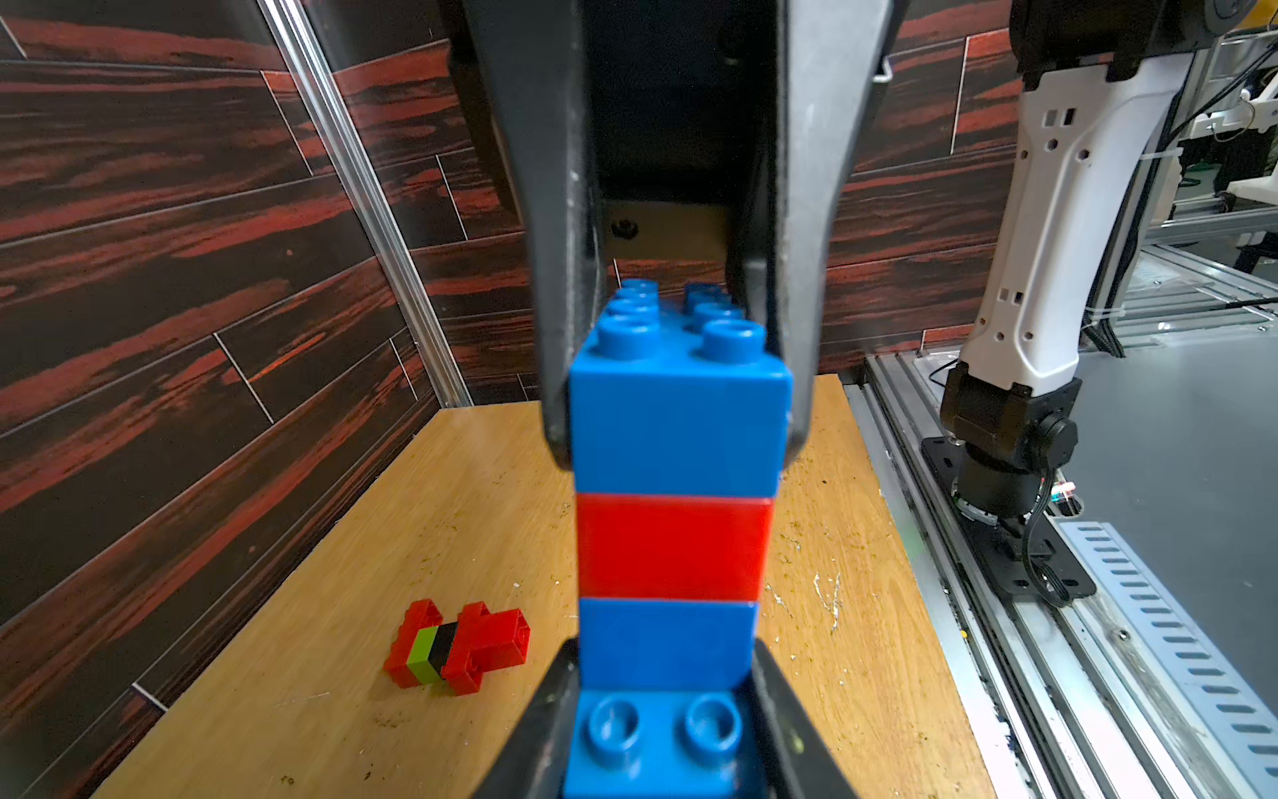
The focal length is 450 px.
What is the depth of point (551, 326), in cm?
7.4
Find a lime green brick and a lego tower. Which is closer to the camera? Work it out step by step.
Lime green brick: at (419, 658), depth ~ 38.7 cm
Lego tower: at (681, 389), depth ~ 6.3 cm
Comparison: 6.3 < 38.7
Closer to the camera: lego tower
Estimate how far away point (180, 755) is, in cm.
38.3
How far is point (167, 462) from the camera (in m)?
0.433
